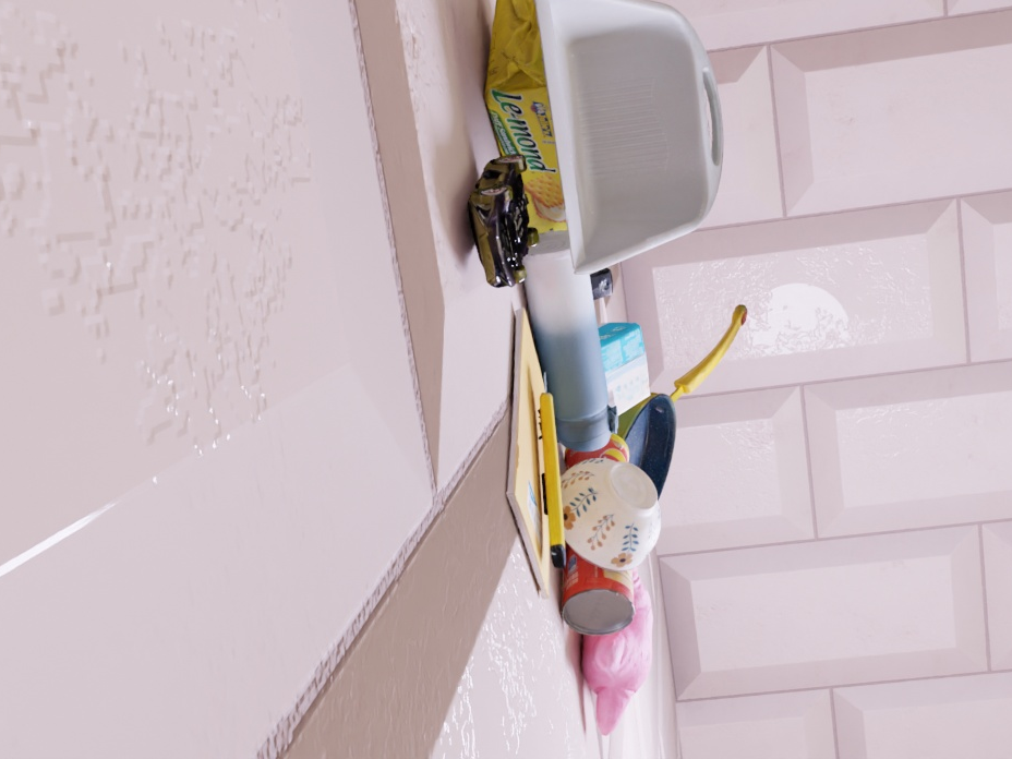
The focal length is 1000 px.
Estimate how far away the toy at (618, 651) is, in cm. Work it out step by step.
Edges: (635, 574), (602, 735)
Physical size parallel to the image plane ≈ 17.5 cm
Size in the image = √((635 - 602)² + (735 - 574)²) = 164 px
Depth = focal length × physical size / size in the image = 1000 × 17.5 / 164 = 106.7 cm
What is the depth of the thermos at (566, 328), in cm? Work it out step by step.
Edges: (549, 231), (588, 451)
Physical size parallel to the image plane ≈ 21.7 cm
Size in the image = √((588 - 549)² + (451 - 231)²) = 223 px
Depth = focal length × physical size / size in the image = 1000 × 21.7 / 223 = 97.3 cm
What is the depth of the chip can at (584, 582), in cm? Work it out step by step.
Edges: (610, 437), (608, 634)
Physical size parallel to the image plane ≈ 19.9 cm
Size in the image = √((610 - 608)² + (634 - 437)²) = 197 px
Depth = focal length × physical size / size in the image = 1000 × 19.9 / 197 = 101.0 cm
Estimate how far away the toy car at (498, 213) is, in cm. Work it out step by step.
Edges: (489, 161), (514, 286)
Physical size parallel to the image plane ≈ 9.2 cm
Size in the image = √((514 - 489)² + (286 - 161)²) = 127 px
Depth = focal length × physical size / size in the image = 1000 × 9.2 / 127 = 72.4 cm
